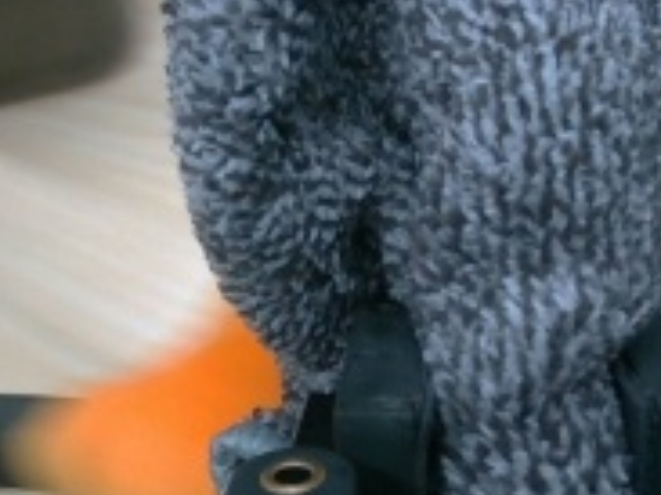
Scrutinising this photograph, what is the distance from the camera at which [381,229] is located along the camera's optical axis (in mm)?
84

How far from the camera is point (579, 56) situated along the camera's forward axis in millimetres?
74

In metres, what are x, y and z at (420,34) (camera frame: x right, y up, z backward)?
(0.009, 0.021, -0.078)

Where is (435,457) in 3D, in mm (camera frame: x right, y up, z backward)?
(10, -21, -75)

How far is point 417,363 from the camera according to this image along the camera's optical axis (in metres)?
0.078

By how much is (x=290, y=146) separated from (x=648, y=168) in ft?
0.119

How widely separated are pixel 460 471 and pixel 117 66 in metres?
0.309

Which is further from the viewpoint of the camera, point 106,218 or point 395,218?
point 106,218

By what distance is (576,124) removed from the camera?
7.3 cm

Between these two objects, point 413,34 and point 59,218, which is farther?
point 59,218

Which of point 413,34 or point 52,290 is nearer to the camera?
point 413,34

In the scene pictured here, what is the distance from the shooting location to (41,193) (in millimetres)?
325

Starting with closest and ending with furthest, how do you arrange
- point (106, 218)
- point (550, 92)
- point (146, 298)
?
1. point (550, 92)
2. point (146, 298)
3. point (106, 218)

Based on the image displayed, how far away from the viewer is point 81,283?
11.83 inches

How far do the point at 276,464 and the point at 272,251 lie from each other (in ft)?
0.074

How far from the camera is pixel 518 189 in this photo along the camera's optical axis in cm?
7.4

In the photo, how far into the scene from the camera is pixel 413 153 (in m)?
0.081

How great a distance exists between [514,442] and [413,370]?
0.012 m

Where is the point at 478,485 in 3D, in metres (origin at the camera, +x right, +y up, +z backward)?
(0.014, -0.023, -0.072)

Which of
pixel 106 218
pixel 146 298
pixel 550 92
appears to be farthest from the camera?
pixel 106 218

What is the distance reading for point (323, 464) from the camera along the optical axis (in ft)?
0.229

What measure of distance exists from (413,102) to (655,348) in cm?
3.6

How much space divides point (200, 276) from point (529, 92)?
234 mm
